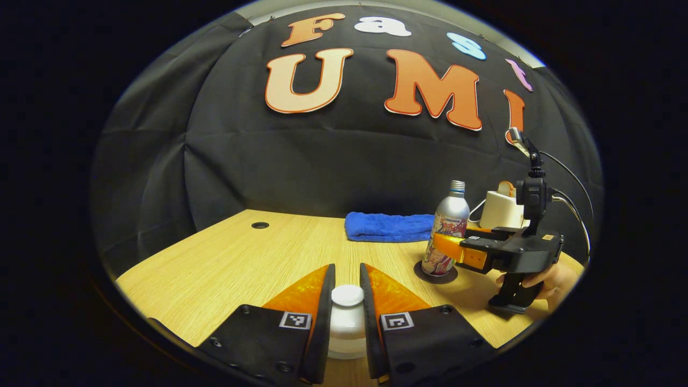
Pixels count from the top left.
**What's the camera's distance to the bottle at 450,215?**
24.5 cm

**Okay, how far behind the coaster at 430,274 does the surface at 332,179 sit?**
29.8 cm

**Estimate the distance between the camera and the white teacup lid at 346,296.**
9.5 cm

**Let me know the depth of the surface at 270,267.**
28.5 cm

